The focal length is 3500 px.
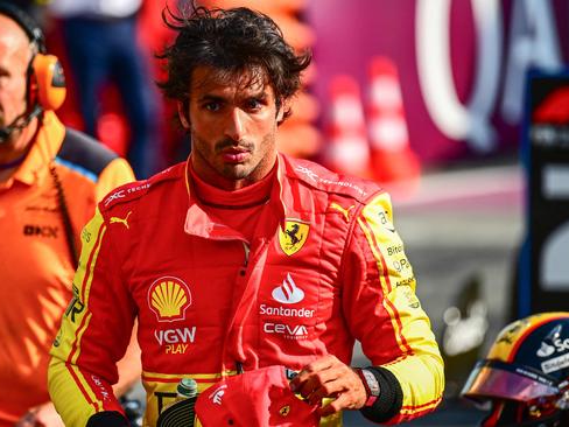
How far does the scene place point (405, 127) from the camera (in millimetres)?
36734

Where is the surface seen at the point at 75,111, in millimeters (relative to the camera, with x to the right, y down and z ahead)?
(-1906, -929, 31873)

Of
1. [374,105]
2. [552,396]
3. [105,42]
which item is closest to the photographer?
[552,396]

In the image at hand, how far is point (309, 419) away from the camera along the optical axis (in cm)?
884

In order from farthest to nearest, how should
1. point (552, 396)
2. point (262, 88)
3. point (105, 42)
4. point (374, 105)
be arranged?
point (374, 105) → point (105, 42) → point (552, 396) → point (262, 88)

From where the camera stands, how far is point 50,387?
9.43 m

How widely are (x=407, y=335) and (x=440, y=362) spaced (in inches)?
7.5

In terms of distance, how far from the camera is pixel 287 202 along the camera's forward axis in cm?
917

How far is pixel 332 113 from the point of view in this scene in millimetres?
35007

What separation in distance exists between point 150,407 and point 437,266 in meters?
18.9

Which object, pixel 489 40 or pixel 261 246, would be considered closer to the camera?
pixel 261 246

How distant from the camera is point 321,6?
34.8 meters

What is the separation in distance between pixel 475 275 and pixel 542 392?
35.6 ft

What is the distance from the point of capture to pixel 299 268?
29.8 ft

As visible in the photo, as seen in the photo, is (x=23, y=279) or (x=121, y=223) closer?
(x=121, y=223)

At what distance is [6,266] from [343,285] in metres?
2.79

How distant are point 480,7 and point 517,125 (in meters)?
2.20

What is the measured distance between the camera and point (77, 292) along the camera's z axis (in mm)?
9487

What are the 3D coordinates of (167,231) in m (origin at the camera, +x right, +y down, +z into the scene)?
(-0.31, 0.05, 9.22)

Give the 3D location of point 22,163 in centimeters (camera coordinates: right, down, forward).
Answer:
(-90, -17, 1199)

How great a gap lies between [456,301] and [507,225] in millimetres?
10379

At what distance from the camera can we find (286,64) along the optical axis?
359 inches

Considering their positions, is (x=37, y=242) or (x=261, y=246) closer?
(x=261, y=246)
